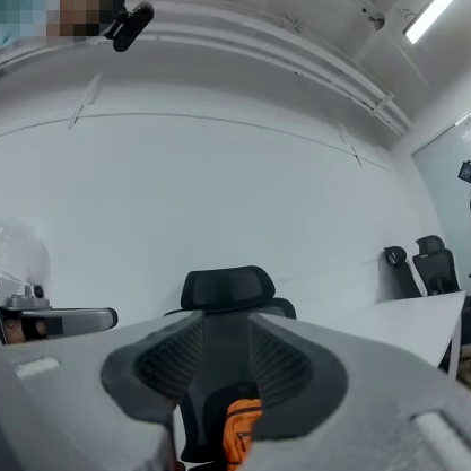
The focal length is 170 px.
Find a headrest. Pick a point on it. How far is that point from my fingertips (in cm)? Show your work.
Where the fingertips would meet: pixel (211, 309), depth ≈ 10.7 cm
Headrest: pixel (238, 288), depth ≈ 66.9 cm
Ahead = object depth - fingertip depth = 66.9 - 10.7 = 56.2 cm
Right of the fingertips ≈ 7.3 cm
Down from the fingertips ≈ 18.9 cm
Total distance = √(ahead² + right² + down²) = √(56.2² + 7.3² + 18.9²) = 59.7 cm
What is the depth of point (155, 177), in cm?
82.9
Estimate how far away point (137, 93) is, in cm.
105.0
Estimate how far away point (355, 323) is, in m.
0.856
